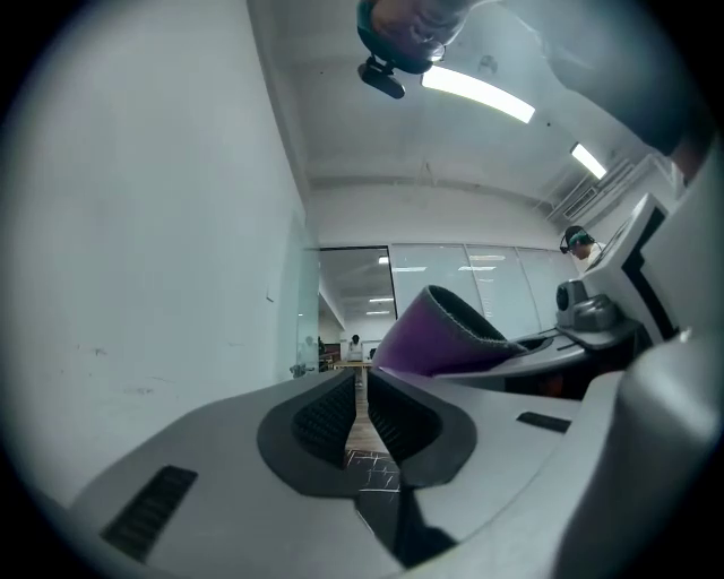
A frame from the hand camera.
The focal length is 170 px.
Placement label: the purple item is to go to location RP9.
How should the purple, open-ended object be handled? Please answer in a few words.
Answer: Grip it gently by its rim
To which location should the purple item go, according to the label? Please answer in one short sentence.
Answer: The purple item should go to location RP9.
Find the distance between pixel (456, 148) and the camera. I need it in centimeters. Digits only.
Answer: 160.5
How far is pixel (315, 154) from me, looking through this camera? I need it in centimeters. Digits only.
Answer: 168.3
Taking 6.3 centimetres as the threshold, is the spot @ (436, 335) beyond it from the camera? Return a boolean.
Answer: True
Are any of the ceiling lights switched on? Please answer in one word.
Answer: Yes
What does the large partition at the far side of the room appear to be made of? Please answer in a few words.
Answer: Glass panels
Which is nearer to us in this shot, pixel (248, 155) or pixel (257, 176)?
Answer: pixel (248, 155)
